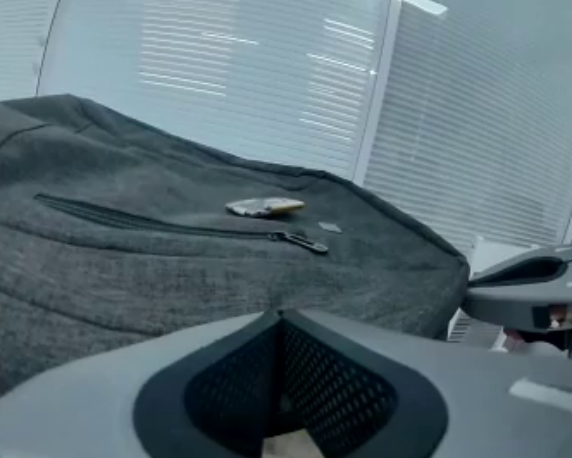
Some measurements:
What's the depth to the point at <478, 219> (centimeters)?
83.2

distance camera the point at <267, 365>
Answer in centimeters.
9.9

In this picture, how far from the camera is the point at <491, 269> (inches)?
8.0

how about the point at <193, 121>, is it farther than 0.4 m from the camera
yes

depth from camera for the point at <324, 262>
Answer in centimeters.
15.7

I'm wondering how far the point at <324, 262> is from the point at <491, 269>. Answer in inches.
6.7

